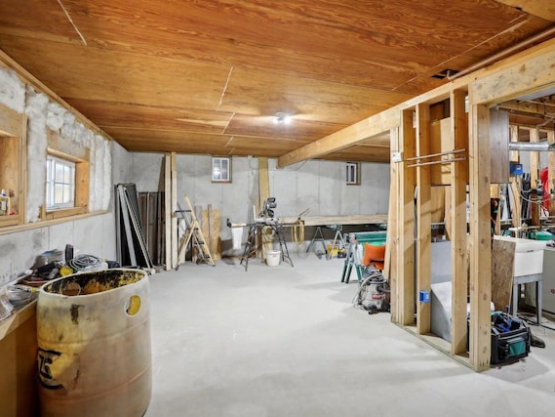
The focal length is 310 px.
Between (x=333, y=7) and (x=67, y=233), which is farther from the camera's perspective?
(x=67, y=233)

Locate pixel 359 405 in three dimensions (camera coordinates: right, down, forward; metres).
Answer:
(0.50, 1.21, 1.86)

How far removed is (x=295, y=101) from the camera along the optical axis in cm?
300

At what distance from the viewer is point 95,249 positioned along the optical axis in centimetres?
395

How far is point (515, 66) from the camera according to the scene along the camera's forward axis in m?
1.93

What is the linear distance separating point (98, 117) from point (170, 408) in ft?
10.4

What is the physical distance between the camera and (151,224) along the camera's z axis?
247 inches

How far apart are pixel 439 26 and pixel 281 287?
3.63m

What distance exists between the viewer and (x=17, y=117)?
224cm

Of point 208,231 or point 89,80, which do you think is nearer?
point 89,80

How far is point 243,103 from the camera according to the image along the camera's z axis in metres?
3.07

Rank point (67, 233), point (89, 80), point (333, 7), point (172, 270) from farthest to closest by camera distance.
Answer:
1. point (172, 270)
2. point (67, 233)
3. point (89, 80)
4. point (333, 7)

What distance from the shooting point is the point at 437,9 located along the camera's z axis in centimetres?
150

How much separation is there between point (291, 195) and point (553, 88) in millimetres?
5584

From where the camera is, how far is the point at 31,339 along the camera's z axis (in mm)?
1785

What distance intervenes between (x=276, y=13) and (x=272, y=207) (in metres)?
4.51

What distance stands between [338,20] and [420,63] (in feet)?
2.84

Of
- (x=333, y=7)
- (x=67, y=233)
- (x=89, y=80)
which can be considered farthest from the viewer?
(x=67, y=233)

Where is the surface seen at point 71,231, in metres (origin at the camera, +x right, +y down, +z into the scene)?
(-2.07, 0.24, 3.20)

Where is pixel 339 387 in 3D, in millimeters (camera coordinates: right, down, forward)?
(423, 1203, 2050)

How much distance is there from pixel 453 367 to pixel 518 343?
57 cm

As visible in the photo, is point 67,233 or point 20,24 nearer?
point 20,24

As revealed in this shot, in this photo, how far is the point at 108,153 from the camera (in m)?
4.67
